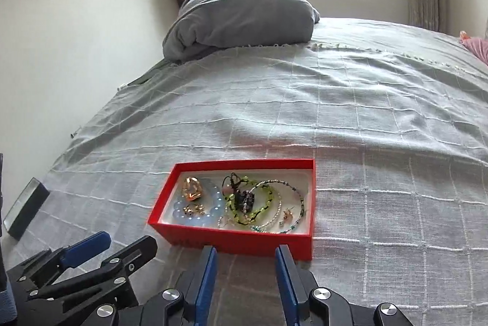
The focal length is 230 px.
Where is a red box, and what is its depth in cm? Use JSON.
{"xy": [231, 241], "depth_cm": 22.2}
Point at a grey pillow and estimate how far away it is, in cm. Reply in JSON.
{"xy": [246, 13], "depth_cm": 59.3}
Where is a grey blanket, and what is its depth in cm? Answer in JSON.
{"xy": [422, 147], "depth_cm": 24.7}
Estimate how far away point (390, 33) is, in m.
0.678
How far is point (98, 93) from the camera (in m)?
1.176
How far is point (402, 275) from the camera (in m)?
0.183
